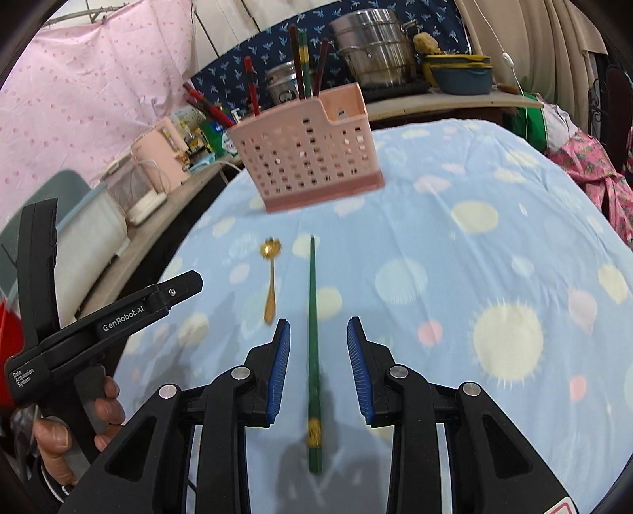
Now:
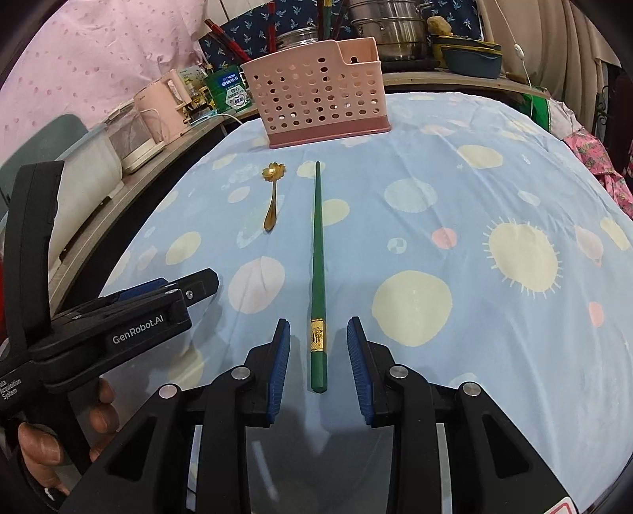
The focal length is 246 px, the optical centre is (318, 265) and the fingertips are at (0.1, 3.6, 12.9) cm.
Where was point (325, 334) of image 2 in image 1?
[320, 430]
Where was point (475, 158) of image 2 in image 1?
[469, 220]
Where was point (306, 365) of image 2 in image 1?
[306, 454]
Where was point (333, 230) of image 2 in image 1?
[327, 324]
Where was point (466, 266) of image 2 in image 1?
[448, 363]
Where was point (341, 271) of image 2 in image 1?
[334, 373]
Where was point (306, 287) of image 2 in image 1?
[304, 386]
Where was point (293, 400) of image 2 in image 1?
[294, 467]
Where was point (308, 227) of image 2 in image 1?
[304, 321]
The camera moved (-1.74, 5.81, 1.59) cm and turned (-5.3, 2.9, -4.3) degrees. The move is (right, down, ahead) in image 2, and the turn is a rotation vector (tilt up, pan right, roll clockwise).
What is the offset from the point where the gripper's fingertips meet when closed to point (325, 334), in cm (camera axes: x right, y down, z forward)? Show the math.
Same point in image 1: (320, 430)
Lens distortion: too large to triangulate
Depth by eye ~ 13.1 cm
Right of the camera = (x - centre x) * depth / focal length = (325 - 318) * 13.1 / 246 = 0.4 cm
Down from the camera = (y - centre y) * depth / focal length = (334 - 265) * 13.1 / 246 = 3.7 cm
From the fingertips = (right, down, depth) - fingertips = (0.4, 3.7, 13.1) - (0.1, 3.6, 12.9) = (0.3, 0.1, 0.2) cm
Is that point where the fingertips would close? yes
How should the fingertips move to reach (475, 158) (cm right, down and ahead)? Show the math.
Same point in image 1: (469, 220)
Lens distortion: too large to triangulate
Depth by eye ~ 20.2 cm
Right of the camera ~ 16.6 cm
Down from the camera ~ -11.4 cm
From the fingertips = (right, down, depth) - fingertips = (16.6, -11.4, 20.2) - (0.1, 3.6, 12.9) = (16.5, -15.0, 7.3) cm
Is that point where the fingertips would close? no
